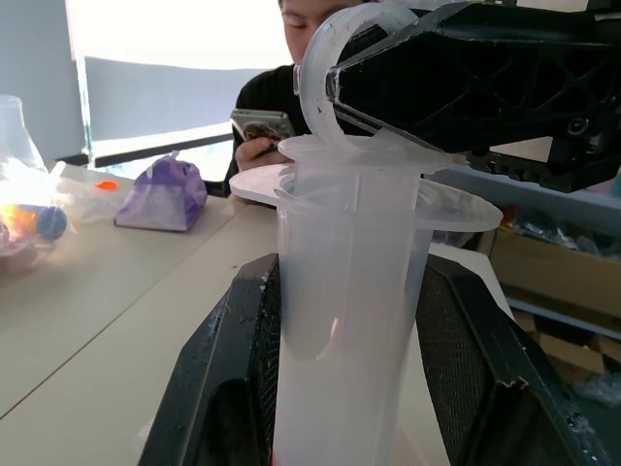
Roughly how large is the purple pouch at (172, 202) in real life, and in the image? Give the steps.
True span ≈ 9.9 cm
Opposite edges: (134, 181), (198, 217)
Span in the image = sqrt((198 - 134)^2 + (217 - 181)^2) = 73 px
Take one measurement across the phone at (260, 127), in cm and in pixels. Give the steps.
True span ≈ 8.5 cm
Opposite edges: (232, 125), (293, 130)
Span in the image = sqrt((293 - 232)^2 + (130 - 125)^2) = 61 px
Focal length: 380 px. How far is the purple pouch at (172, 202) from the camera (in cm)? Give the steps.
Depth = focal length * true span / span in the image = 380 * 9.9 / 73 = 51.5 cm
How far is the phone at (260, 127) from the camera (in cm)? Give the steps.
Depth = focal length * true span / span in the image = 380 * 8.5 / 61 = 53.0 cm
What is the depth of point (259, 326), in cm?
6.8
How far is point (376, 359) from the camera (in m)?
0.10
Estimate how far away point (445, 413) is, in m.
0.07
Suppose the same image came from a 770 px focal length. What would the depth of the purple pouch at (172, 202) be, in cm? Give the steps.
Depth = focal length * true span / span in the image = 770 * 9.9 / 73 = 104.4 cm
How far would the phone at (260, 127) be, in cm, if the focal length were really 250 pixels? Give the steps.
Depth = focal length * true span / span in the image = 250 * 8.5 / 61 = 34.8 cm
